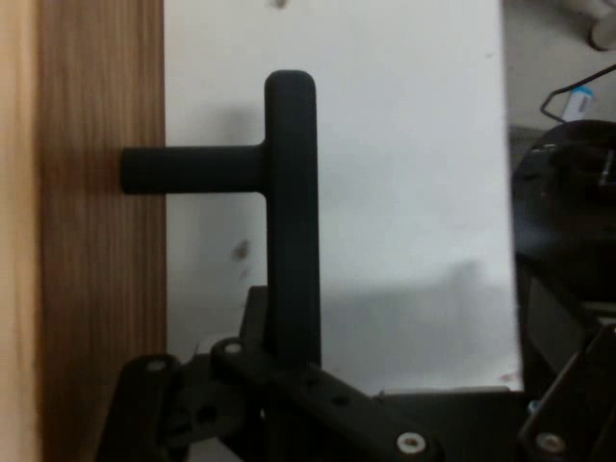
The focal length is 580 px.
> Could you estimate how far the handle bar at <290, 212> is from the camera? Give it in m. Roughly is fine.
0.14m
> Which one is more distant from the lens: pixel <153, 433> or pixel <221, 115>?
pixel <221, 115>
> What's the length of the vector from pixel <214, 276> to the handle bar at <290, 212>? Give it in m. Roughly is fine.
0.09m
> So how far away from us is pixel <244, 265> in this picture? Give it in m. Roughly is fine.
0.22m
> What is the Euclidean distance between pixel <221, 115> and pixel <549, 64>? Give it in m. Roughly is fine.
0.69m
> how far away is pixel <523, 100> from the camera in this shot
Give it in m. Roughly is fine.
0.78m
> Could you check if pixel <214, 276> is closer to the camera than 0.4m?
yep
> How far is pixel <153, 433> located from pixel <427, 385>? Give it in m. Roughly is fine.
0.14m
